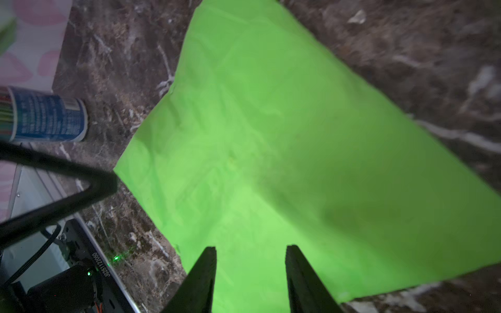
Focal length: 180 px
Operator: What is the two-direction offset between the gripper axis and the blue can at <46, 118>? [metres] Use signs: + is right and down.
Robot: (-0.27, -0.03)
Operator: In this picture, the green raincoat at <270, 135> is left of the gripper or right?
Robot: right
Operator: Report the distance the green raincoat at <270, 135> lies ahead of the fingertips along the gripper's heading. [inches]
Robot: 3
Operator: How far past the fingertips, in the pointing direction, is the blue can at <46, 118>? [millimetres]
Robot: 164
